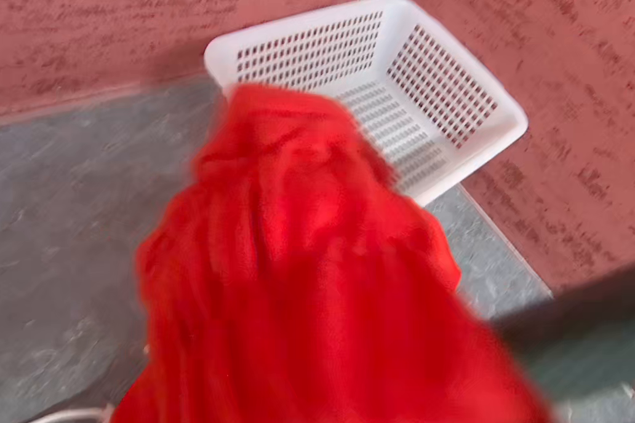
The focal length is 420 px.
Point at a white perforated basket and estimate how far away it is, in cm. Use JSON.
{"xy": [370, 53], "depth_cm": 61.8}
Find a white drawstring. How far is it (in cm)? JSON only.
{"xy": [78, 414], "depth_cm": 33.5}
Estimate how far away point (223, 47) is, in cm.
43.9
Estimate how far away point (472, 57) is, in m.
0.57
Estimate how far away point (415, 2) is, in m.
0.62
